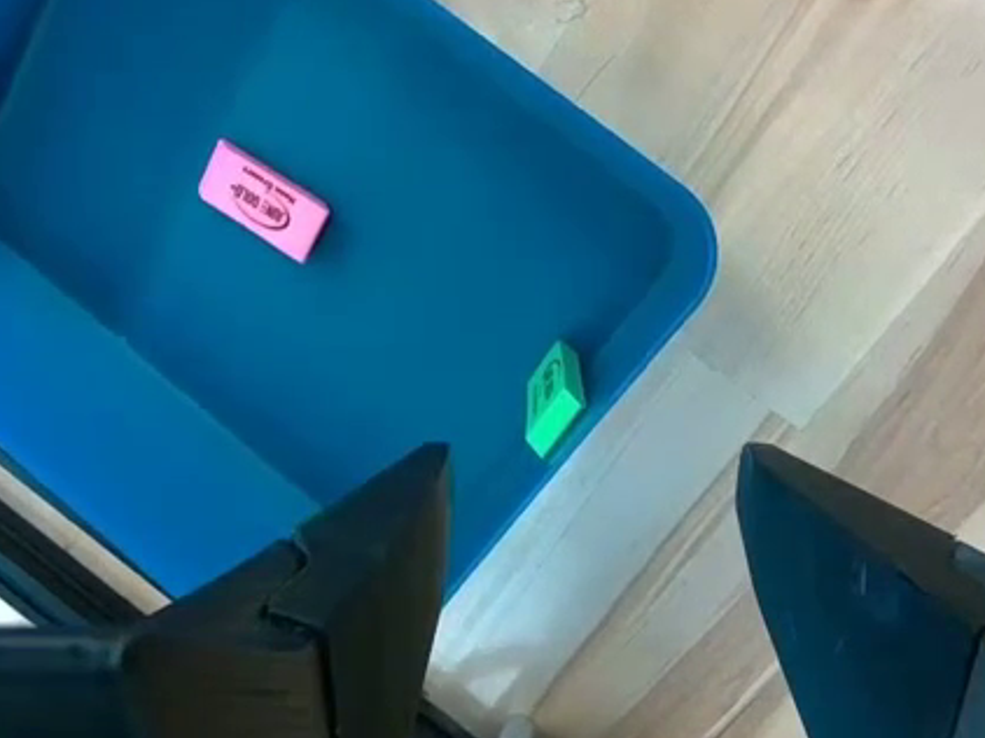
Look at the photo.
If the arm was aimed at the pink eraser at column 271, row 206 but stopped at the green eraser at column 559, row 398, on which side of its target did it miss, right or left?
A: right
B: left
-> A
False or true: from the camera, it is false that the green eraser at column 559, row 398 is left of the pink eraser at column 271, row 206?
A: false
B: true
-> B
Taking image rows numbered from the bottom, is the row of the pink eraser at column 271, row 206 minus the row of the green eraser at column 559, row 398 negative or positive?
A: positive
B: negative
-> A
